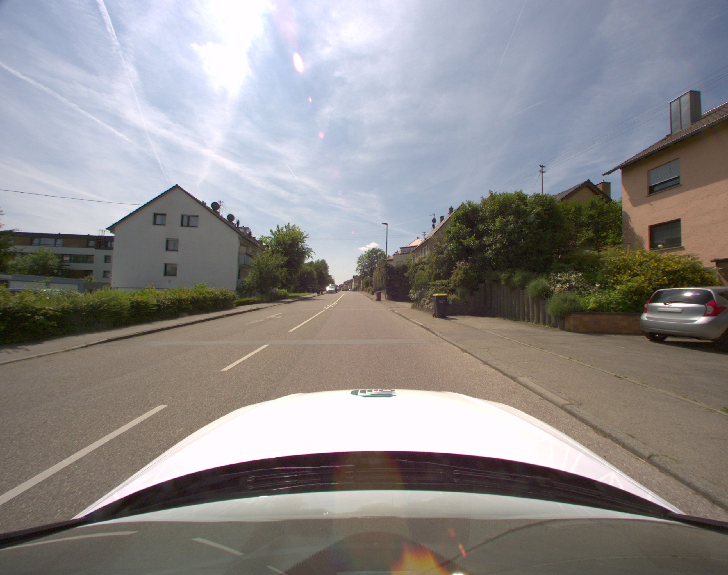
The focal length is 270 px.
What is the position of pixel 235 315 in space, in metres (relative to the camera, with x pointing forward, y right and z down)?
(14.59, -7.16, 1.60)

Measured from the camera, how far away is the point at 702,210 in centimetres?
1152

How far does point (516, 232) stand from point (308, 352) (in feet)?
33.6

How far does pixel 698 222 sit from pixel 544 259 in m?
6.00

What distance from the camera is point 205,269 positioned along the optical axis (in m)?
29.0

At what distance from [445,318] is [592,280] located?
19.0 ft

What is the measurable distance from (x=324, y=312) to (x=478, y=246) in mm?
9418

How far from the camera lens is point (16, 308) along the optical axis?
272 inches

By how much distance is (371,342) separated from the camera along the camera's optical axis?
7.44m

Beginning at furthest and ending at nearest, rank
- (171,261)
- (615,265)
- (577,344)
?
(171,261)
(615,265)
(577,344)

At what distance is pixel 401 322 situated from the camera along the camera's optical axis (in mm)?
11903

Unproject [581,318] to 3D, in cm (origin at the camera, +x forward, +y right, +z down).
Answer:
(884, 688, 104)

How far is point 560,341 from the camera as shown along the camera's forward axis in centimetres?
688

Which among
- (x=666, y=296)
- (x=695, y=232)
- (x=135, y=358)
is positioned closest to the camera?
(x=135, y=358)

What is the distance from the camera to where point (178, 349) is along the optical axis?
6.92m

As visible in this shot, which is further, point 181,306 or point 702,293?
point 181,306

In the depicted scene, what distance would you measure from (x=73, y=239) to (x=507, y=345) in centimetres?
7483

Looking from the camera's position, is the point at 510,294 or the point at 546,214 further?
the point at 546,214

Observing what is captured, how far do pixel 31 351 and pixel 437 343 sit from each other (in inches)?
391

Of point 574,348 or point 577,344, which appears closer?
point 574,348

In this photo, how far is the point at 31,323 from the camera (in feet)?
23.6

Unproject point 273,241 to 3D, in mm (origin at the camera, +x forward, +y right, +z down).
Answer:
(35490, -12461, -5749)

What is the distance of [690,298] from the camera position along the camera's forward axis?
6.88 m
